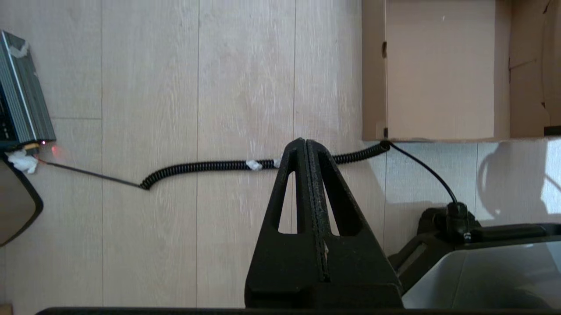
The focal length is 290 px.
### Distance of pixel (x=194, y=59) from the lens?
62.1 cm.

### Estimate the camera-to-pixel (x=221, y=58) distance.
62.1 cm.

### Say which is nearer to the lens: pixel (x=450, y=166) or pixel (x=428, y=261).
Pixel (x=428, y=261).

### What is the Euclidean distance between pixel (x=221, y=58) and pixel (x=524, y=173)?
72.2 cm.

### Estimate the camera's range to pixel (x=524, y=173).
64.0 cm.

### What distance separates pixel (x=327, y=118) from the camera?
63.1 cm.

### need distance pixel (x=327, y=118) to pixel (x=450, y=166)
29.7 cm.

